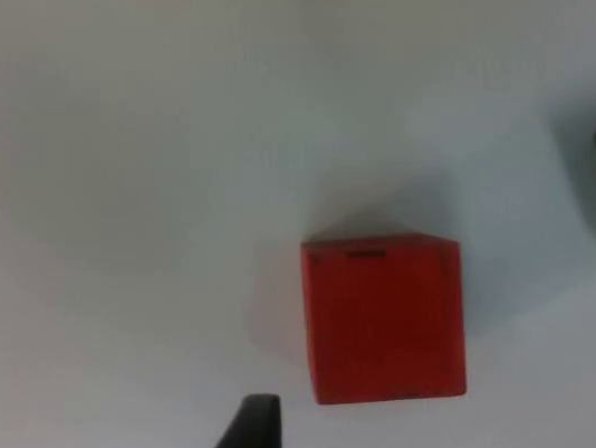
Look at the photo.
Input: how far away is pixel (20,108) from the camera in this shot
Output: 0.256 metres.
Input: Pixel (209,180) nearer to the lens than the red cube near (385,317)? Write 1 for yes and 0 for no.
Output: 0
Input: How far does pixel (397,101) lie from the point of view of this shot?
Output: 0.258 metres.
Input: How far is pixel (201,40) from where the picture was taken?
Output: 0.256 metres.
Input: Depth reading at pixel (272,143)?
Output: 0.258 metres.
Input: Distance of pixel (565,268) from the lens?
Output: 0.261 metres.
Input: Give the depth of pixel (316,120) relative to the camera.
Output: 0.258 metres.
